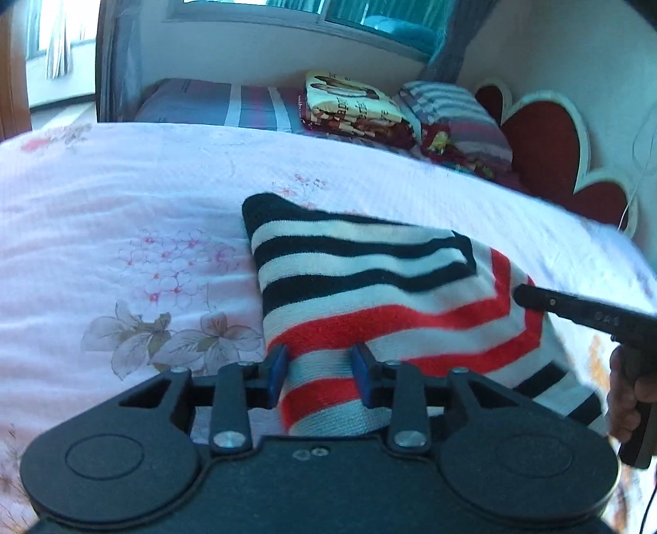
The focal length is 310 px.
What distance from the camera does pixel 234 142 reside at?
1.190 feet

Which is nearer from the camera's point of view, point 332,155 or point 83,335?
point 83,335

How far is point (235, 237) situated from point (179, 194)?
8.2cm

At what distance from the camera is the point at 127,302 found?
0.591 feet

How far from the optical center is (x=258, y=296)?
21.6 cm

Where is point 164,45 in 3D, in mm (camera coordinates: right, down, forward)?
(-840, -1256, 1123)

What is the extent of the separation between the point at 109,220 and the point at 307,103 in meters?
1.137

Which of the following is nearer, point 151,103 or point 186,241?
point 186,241

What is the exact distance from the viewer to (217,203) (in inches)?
10.67

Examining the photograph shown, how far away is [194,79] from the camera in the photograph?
1.332 meters

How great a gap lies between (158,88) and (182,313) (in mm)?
1597

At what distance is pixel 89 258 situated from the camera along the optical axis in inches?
7.47

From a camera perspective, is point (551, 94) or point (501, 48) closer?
point (551, 94)

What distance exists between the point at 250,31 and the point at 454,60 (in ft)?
4.175

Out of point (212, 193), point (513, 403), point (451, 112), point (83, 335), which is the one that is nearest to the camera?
point (513, 403)

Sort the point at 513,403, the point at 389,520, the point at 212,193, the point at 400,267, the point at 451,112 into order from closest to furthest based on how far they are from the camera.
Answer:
1. the point at 389,520
2. the point at 513,403
3. the point at 400,267
4. the point at 212,193
5. the point at 451,112

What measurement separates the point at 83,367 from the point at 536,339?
331mm

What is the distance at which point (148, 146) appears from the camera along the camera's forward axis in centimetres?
31.3

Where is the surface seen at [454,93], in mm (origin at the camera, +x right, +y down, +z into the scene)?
(760, -1043, 1367)

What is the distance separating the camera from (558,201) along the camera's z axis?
1.204 m

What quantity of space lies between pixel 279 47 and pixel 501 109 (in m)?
1.412

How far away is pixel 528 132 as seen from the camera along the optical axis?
132.3 cm

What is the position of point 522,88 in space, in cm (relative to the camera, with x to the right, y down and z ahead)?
(129.2, -120.9, 133.3)
